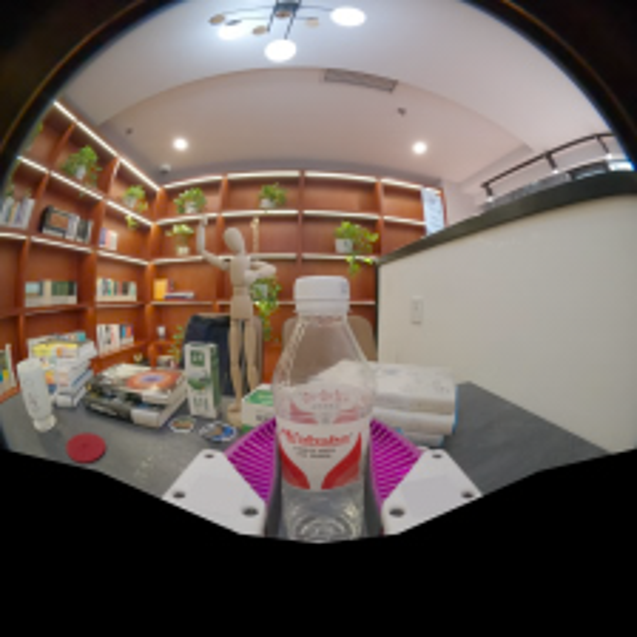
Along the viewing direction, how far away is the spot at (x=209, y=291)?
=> Roughly 2.33 metres
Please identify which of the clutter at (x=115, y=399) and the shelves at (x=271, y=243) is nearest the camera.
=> The clutter
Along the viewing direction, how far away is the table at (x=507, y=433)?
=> Roughly 0.28 metres
